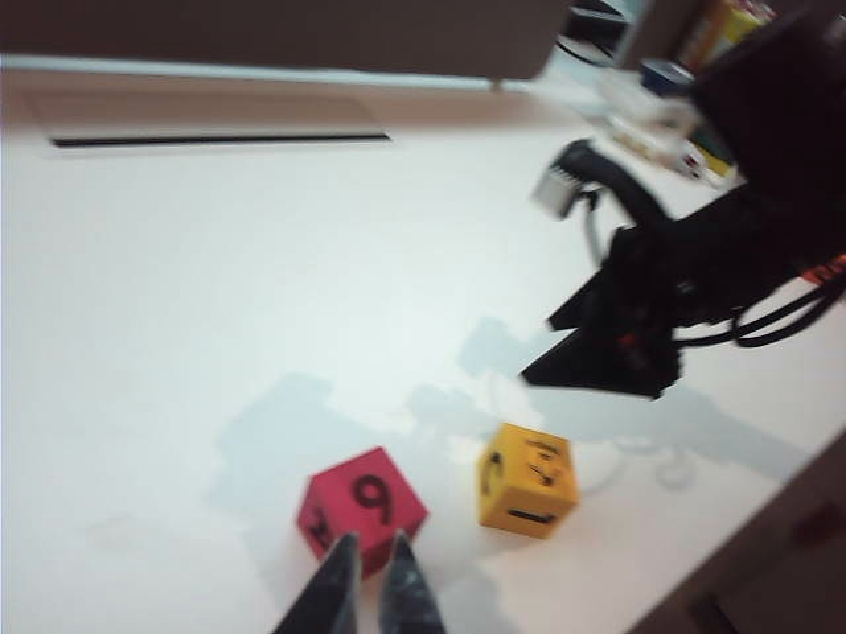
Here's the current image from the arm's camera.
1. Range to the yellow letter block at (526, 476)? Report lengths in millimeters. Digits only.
384
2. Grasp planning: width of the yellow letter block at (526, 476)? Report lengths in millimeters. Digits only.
71
